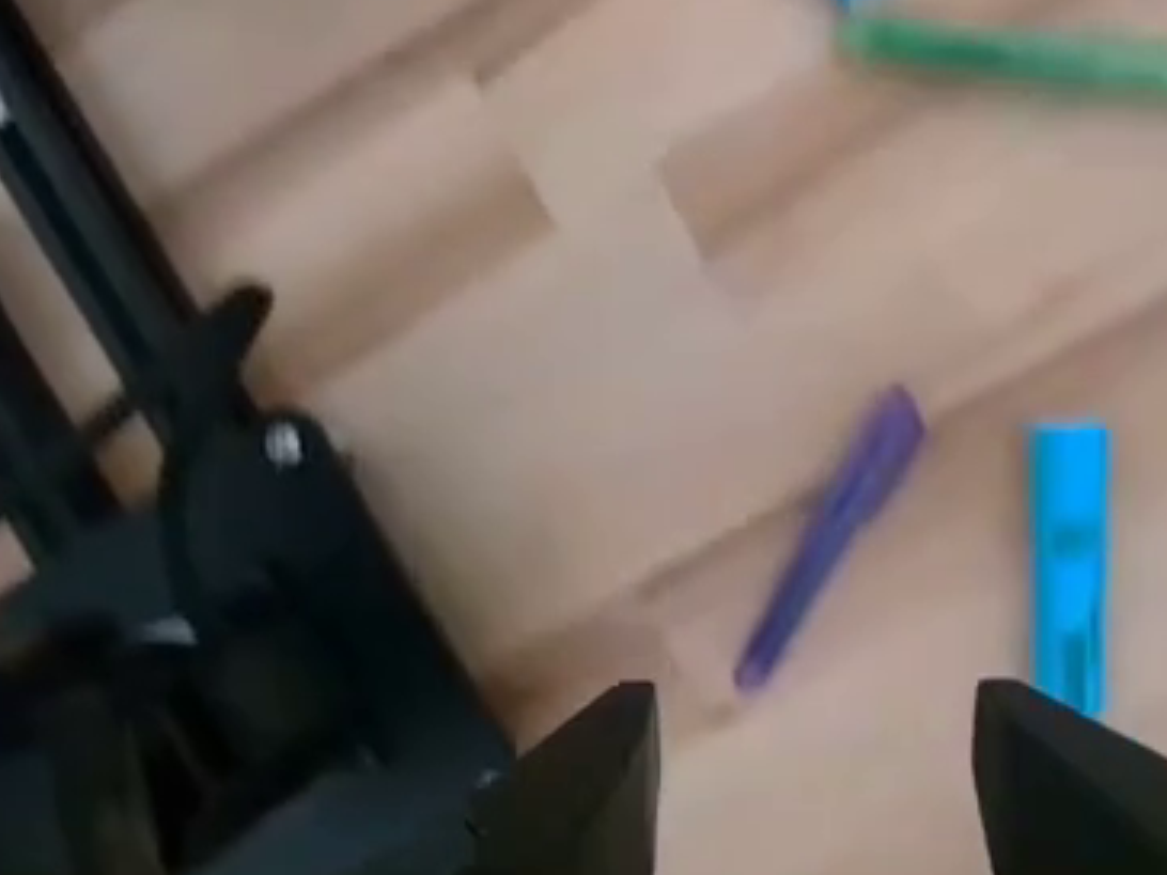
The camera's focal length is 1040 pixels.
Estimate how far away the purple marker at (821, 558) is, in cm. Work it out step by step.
Physical size ≈ 8.7 cm
Opposite edges: (747, 689), (912, 400)
Size in the image = √((912 - 747)² + (689 - 400)²) = 333 px
Distance = focal length × physical size / size in the image = 1040 × 8.7 / 333 = 27.2 cm
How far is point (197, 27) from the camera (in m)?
0.275
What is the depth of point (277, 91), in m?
0.276
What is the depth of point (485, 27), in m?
0.266
